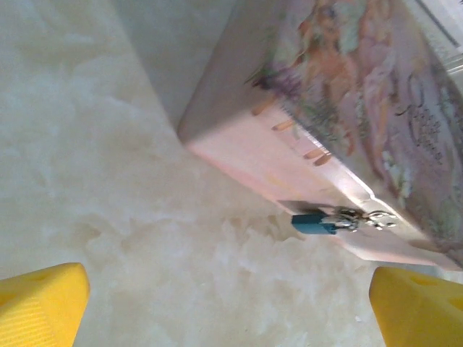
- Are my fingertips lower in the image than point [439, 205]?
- Yes.
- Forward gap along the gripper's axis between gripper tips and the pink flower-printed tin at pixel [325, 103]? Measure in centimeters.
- 7.3 centimeters ahead.
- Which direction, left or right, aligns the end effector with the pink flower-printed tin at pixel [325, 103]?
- Looks like right.
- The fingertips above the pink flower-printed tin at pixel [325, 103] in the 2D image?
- No.
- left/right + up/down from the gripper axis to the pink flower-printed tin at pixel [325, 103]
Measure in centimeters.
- Go 4.8 centimeters to the right and 4.3 centimeters up.
